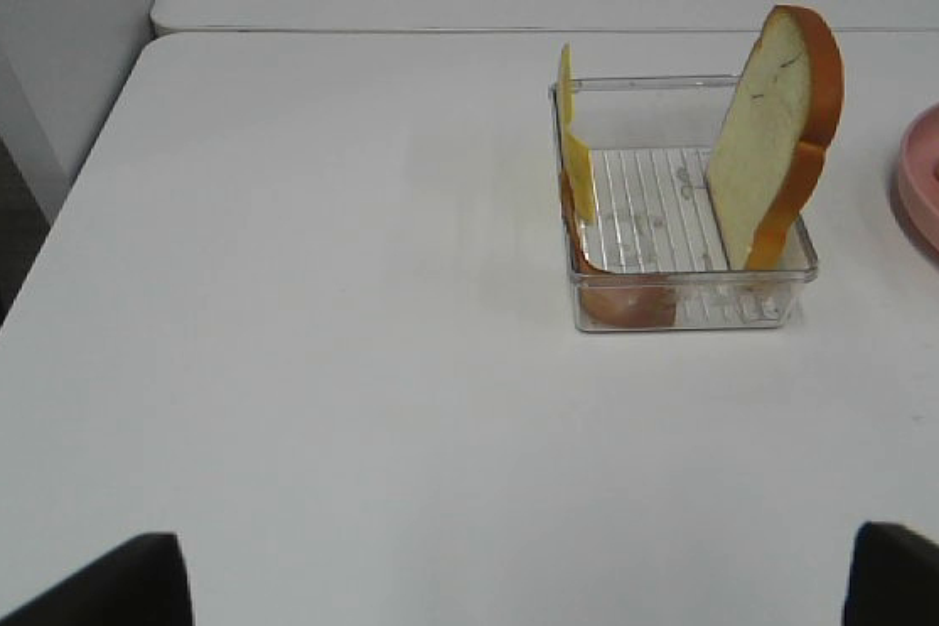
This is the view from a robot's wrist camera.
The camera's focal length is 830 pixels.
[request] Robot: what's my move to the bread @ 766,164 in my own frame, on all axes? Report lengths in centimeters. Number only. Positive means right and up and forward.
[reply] [+14.2, +1.3, +36.7]
